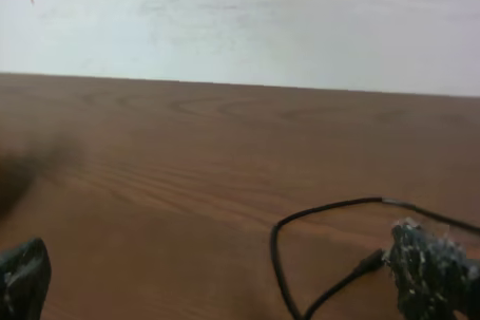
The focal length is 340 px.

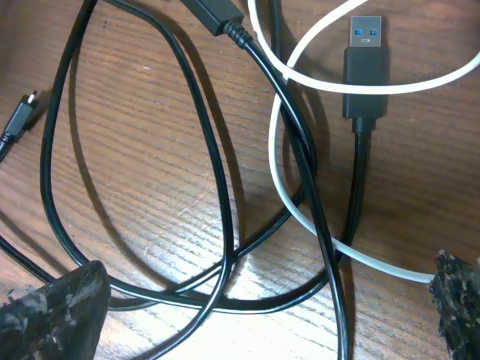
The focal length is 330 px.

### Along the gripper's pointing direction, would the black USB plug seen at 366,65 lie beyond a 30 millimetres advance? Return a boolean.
True

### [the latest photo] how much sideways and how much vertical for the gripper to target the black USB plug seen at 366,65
40 millimetres right and 59 millimetres up, then it's aligned.

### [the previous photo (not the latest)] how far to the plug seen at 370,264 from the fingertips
Close to 241 millimetres.

